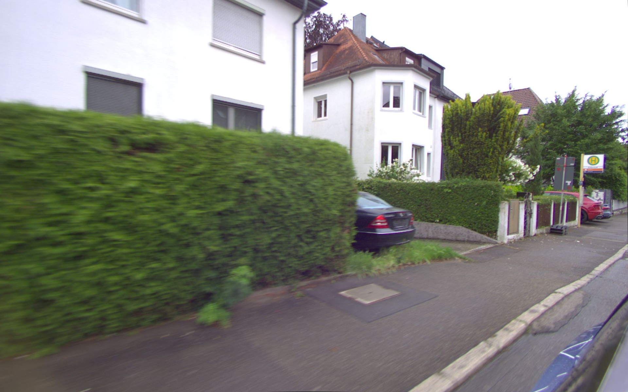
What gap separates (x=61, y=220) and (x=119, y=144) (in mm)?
733

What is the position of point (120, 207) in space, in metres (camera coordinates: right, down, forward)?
(-1.63, 0.13, 2.79)

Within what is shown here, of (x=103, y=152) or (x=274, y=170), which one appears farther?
(x=274, y=170)

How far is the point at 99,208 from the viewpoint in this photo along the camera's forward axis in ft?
8.91

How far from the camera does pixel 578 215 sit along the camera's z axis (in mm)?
15888

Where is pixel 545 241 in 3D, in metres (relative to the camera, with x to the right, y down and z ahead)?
(7.53, 1.51, 10.38)

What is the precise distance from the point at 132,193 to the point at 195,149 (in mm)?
690

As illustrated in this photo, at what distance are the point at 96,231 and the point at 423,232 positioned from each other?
417 inches

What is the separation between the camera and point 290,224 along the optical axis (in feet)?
13.7

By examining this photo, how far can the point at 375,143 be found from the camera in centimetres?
1686

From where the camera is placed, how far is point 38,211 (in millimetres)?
2481

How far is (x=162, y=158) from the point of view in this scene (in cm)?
302

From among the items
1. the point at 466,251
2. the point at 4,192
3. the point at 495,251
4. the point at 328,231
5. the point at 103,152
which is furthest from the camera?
the point at 495,251

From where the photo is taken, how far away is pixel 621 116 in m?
24.3

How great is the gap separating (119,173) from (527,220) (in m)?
13.8

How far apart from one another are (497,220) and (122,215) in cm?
1035

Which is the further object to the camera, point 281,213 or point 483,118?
point 483,118

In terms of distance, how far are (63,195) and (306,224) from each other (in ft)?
8.80

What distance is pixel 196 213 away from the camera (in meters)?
3.23

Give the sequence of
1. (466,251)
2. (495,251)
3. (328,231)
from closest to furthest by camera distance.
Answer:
(328,231)
(466,251)
(495,251)

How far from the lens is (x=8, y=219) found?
2354 millimetres

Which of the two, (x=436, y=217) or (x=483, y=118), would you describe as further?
(x=436, y=217)

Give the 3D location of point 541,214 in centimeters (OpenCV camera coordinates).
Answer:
(859, 80, 1205)
